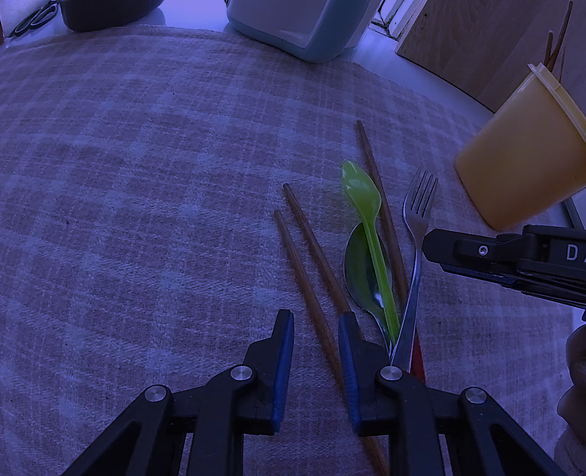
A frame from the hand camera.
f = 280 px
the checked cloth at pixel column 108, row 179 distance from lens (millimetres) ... 144
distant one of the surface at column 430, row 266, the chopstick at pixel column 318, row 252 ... surface at column 430, row 266
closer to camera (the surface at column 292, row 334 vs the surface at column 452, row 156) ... surface at column 292, row 334
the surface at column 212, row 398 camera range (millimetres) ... 67
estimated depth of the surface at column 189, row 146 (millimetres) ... 168
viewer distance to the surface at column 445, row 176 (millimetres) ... 232
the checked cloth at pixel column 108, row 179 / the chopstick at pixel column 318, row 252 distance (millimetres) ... 136
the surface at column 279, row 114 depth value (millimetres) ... 202
